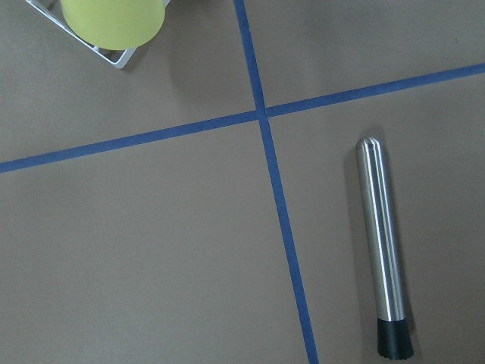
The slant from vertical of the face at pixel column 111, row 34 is 37 deg.
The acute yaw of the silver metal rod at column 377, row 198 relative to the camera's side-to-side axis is 83 deg.
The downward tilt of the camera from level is 90 deg.
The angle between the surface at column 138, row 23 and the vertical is 26 deg.
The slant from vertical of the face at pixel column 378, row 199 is 86 deg.
